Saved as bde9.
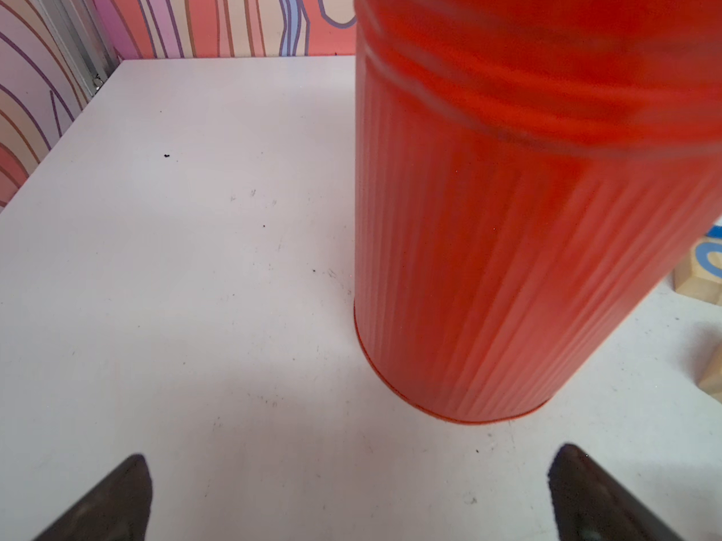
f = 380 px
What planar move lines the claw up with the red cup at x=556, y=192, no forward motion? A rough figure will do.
Correction is 4 cm to the right and 7 cm up.
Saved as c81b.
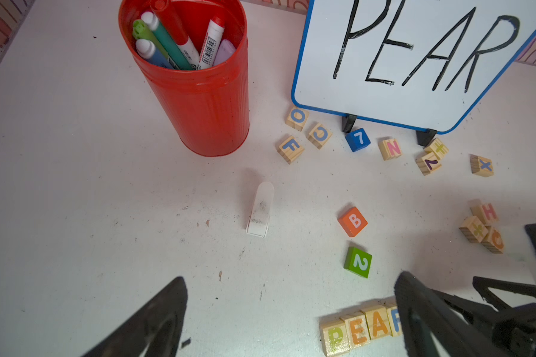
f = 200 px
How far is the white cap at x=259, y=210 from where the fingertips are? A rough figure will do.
The gap is 15 cm.
